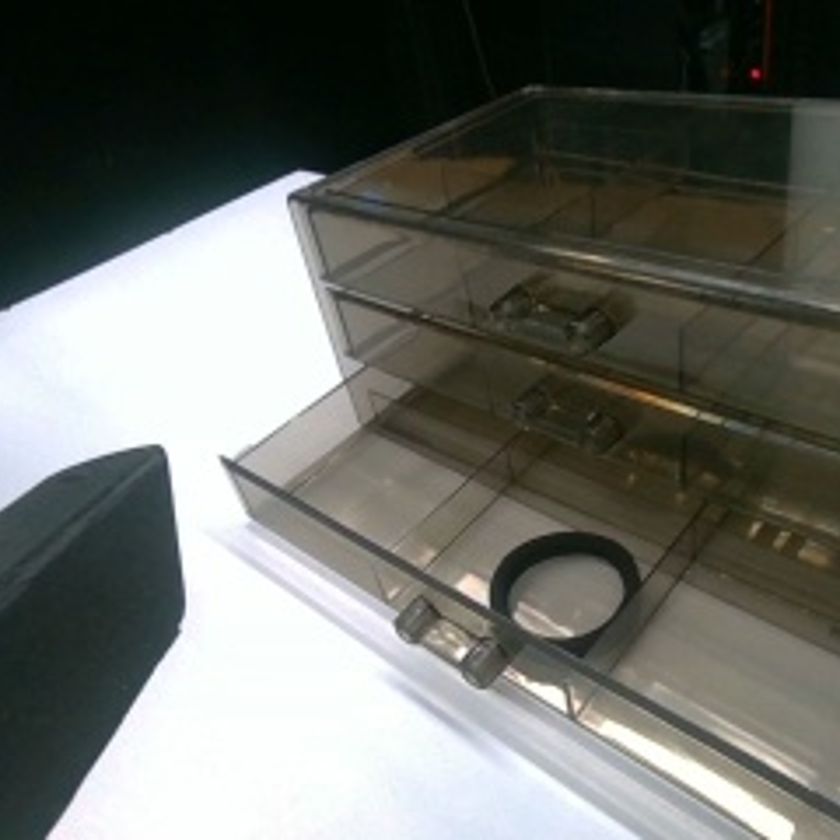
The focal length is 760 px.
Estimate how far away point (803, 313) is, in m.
0.16
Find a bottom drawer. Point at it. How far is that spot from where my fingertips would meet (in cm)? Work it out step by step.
Where the fingertips would meet: pixel (525, 464), depth ≈ 11.2 cm
Bottom drawer: pixel (400, 481), depth ≈ 28.9 cm
Forward = object depth - fingertip depth = 28.9 - 11.2 = 17.7 cm
Right of the fingertips ≈ -3.3 cm
Down from the fingertips ≈ 1.7 cm
Total distance = √(forward² + right² + down²) = √(17.7² + (-3.3)² + 1.7²) = 18.1 cm
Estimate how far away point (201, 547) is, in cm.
28.0
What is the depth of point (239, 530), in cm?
28.5
